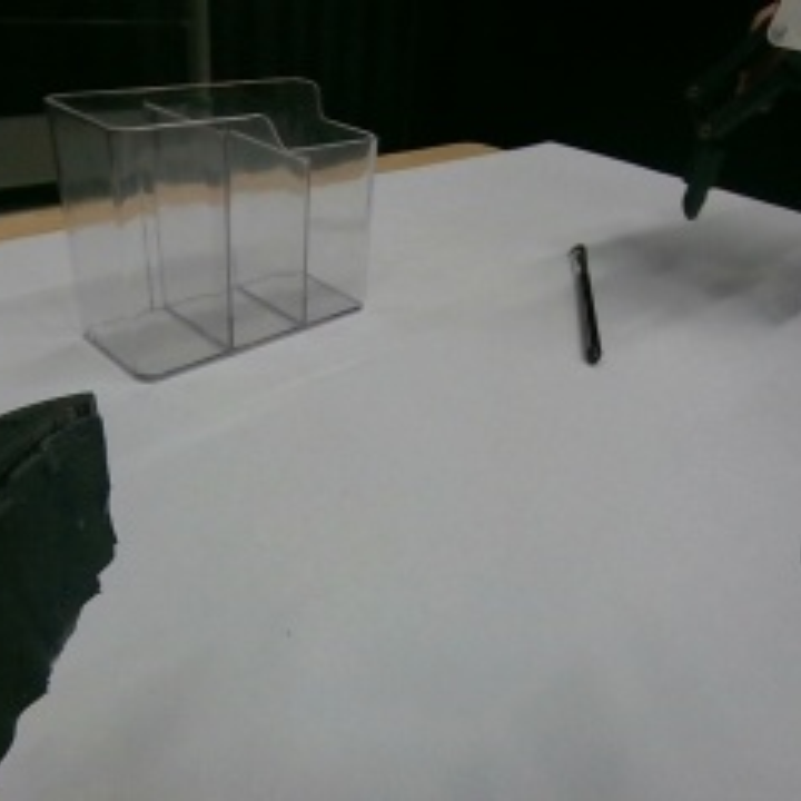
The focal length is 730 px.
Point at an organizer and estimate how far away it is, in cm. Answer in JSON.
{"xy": [211, 175], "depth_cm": 27.6}
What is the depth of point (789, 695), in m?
0.20
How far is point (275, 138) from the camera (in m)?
0.29
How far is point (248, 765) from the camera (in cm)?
16.8
